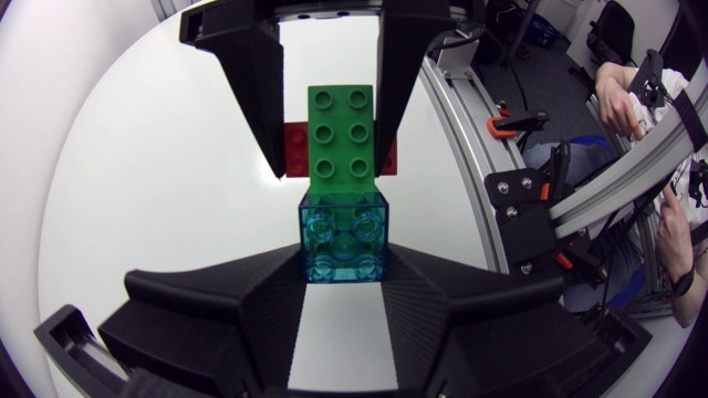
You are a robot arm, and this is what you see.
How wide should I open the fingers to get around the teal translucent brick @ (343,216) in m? 0.030 metres.
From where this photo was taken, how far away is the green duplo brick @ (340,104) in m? 0.113 metres.
